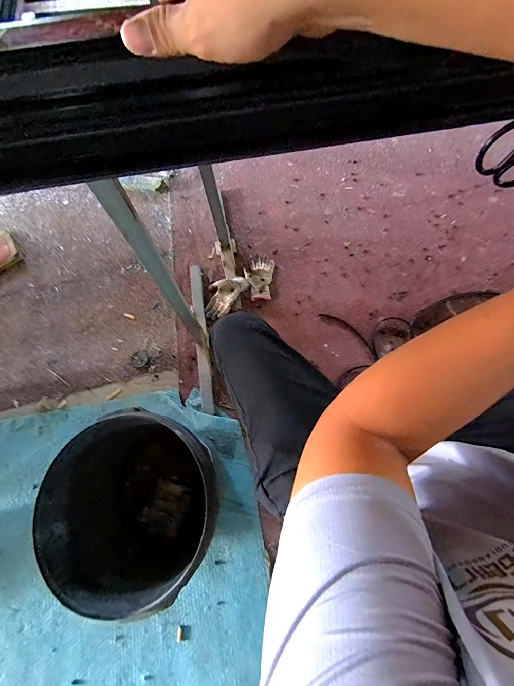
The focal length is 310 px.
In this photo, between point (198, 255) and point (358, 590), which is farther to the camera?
point (198, 255)

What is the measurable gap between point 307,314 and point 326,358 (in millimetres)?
184

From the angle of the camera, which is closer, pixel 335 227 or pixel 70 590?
pixel 70 590

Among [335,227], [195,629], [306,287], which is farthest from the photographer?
[335,227]

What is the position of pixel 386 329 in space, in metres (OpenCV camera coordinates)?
(0.476, -0.048, 1.134)

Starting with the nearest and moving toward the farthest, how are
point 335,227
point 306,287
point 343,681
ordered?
1. point 343,681
2. point 306,287
3. point 335,227

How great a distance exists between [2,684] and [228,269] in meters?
1.440

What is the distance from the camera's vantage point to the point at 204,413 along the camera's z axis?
3.435 feet

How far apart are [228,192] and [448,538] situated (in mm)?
1470

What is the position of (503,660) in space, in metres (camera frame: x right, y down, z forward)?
(0.107, 0.137, 0.134)

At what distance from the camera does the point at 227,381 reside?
55.6cm

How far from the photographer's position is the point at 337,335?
1.145 metres

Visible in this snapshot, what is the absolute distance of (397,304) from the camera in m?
1.170

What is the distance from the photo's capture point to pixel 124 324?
3.942 feet

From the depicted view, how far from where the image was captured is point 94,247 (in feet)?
4.386

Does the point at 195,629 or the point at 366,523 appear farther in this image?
the point at 195,629

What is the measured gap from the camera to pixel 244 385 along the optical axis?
0.523 metres

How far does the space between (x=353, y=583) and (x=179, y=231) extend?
139.1cm

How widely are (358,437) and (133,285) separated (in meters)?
1.209

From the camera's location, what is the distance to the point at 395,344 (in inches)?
44.03

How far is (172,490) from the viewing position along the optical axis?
0.968 m

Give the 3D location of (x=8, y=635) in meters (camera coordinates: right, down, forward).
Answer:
(-0.733, 0.865, 0.915)

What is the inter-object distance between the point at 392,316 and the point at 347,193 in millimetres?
633
